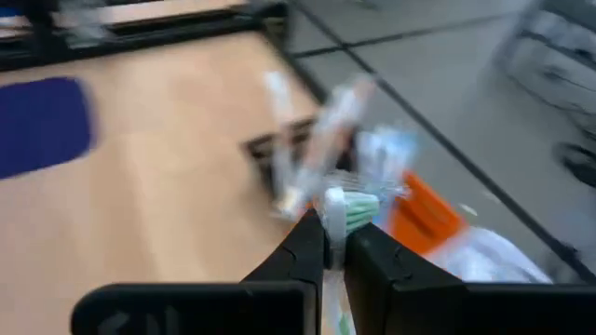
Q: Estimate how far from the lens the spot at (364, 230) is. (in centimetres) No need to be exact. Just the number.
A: 9
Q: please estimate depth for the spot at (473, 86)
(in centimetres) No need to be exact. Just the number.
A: 213
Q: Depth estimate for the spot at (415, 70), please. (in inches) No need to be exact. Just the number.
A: 86
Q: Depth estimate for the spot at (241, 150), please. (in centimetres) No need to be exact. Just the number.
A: 43
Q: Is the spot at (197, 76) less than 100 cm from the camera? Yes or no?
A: Yes.
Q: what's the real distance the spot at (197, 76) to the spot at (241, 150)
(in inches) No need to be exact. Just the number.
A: 7
